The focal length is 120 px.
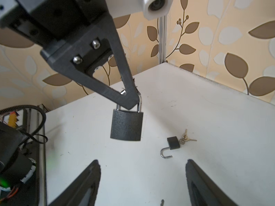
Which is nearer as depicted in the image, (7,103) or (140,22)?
(7,103)

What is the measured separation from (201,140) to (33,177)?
0.452 meters

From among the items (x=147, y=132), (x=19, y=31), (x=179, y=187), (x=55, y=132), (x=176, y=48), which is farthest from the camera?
(x=176, y=48)

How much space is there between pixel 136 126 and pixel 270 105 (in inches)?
21.87

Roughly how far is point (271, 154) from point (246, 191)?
5.18 inches

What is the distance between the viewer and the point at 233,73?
19.09 inches

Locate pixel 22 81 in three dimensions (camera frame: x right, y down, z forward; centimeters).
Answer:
(-45.4, -7.9, 48.2)

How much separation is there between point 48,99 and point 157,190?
1.907ft

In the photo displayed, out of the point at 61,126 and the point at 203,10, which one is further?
the point at 203,10

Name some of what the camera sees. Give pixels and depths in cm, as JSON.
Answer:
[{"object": "dark padlock", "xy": [126, 126], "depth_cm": 11.8}, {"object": "ringed key", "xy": [185, 139], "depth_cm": 33.9}]

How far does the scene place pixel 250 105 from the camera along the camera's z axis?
0.406 m

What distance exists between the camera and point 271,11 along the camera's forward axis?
33.0 centimetres

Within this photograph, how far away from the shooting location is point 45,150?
0.377 meters

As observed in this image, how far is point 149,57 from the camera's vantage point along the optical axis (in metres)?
0.765

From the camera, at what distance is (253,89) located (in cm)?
44.7

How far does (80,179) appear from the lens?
2.91 inches

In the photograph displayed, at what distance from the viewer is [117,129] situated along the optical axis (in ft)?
0.393

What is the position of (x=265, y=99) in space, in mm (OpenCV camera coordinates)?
(506, -14, 427)
